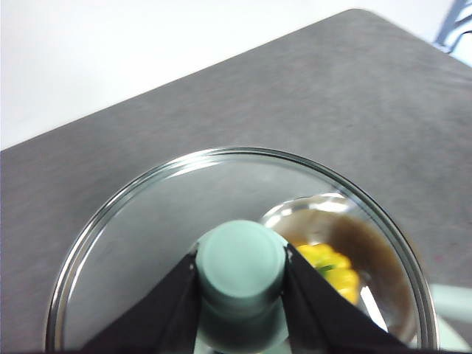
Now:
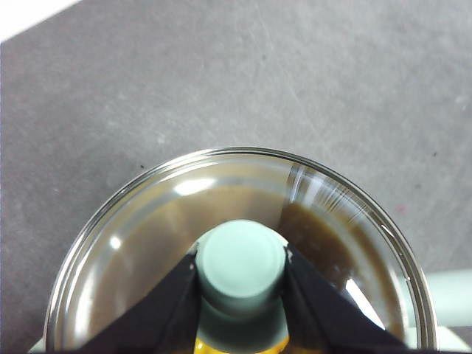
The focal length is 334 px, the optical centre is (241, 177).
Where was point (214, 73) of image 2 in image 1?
[311, 130]
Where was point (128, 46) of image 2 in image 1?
[252, 100]
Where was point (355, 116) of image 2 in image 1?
[414, 183]
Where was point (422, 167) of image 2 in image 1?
[460, 230]
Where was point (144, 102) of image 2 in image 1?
[260, 143]
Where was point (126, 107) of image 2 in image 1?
[247, 143]
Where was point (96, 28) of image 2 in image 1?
[231, 83]
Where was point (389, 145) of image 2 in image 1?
[438, 209]
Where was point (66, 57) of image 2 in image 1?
[209, 101]
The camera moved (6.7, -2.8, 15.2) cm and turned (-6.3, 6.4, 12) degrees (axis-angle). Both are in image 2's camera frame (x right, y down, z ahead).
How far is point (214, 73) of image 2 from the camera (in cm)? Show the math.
Match in image 1: (311, 130)
Lens distortion: small
With the camera's turn undone = (311, 130) rotated by (6.3, -6.4, -12) degrees = (259, 83)
Disparity in x = 259 - 214 = 45 px
Pixels from centre = 259 - 241 = 18 px
Depth = (focal length * move right - pixels from centre * move ahead) / disparity = (334 * 6.7 - 18 * 15.2) / 45 = (2237.8 - 273.6) / 45 = 1964.2 / 45 = 43.6 cm
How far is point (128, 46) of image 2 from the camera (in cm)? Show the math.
Match in image 1: (252, 100)
Lens distortion: small
With the camera's turn undone = (252, 100) rotated by (6.3, -6.4, -12) degrees = (194, 63)
Disparity in x = 194 - 128 = 66 px
Pixels from centre = 194 - 241 = -47 px
Depth = (focal length * move right - pixels from centre * move ahead) / disparity = (334 * 6.7 - (-47) * 15.2) / 66 = (2237.8 - (-714.4)) / 66 = 2952.2 / 66 = 44.7 cm
